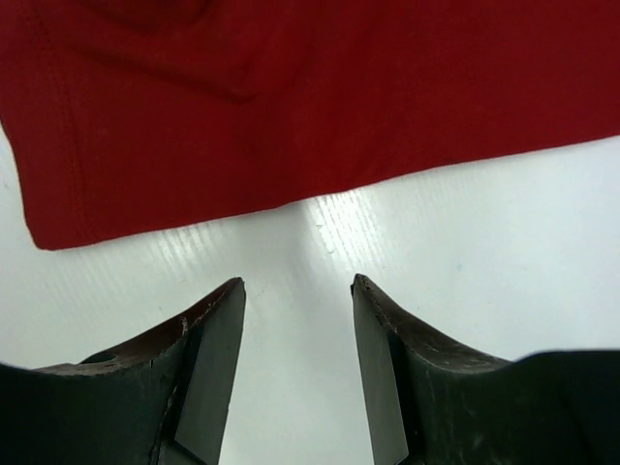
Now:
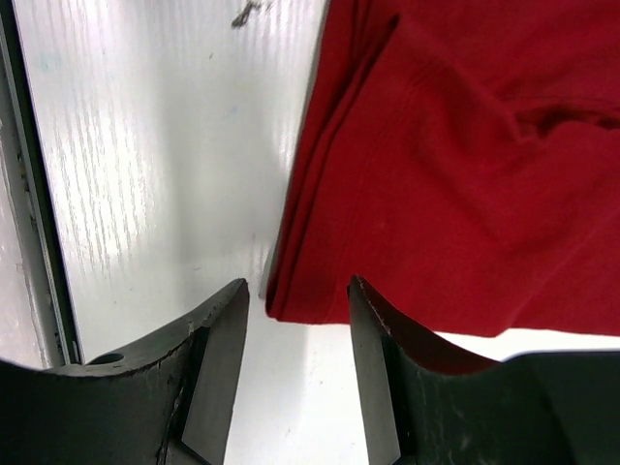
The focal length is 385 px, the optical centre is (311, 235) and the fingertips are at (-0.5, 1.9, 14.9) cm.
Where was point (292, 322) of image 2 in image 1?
[63, 248]
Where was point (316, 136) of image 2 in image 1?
out of view
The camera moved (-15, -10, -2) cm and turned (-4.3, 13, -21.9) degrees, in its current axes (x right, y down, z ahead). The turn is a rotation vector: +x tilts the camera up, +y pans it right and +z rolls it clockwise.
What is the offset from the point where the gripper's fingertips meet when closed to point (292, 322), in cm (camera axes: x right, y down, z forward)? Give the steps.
In image 1: (63, 248)
Lens distortion: small
With the camera's turn undone = (63, 248) rotated by (4.3, -13, 21.9) degrees = (-63, 87)
Parallax in x = -63 − 292 = -355 px
Pixels from centre = -63 − 311 = -374 px
Depth = (focal length × move right − pixels from centre × move ahead) / parallax = (385 × (-15) − (-374) × (-2)) / (-355) = (-5775 − 748) / (-355) = -6523 / (-355) = 18.4 cm
Right of the camera = (x − centre x) × depth / focal length = (292 − 311) × 18.4 / 385 = -0.9 cm
Down from the camera = (y − centre y) × depth / focal length = (322 − 235) × 18.4 / 385 = 4.2 cm
Offset = (right, down, depth) − fingertips = (-0.9, 4.2, 18.4) − (-0.5, 1.9, 14.9) = (-0.4, 2.3, 3.5) cm
Would closing now pinch that exact spot? no
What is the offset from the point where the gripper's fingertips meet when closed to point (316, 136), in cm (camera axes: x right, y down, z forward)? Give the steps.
In image 1: out of view, so can't triangulate
Depth by eye ≈ 15.4 cm
Right of the camera = (x − centre x) × depth / focal length = (316 − 311) × 15.4 / 385 = 0.2 cm
Down from the camera = (y − centre y) × depth / focal length = (136 − 235) × 15.4 / 385 = -4.0 cm
Offset = (right, down, depth) − fingertips = (0.2, -4.0, 15.4) − (-0.5, 1.9, 14.9) = (0.7, -5.9, 0.5) cm
Would closing now pinch that exact spot? no
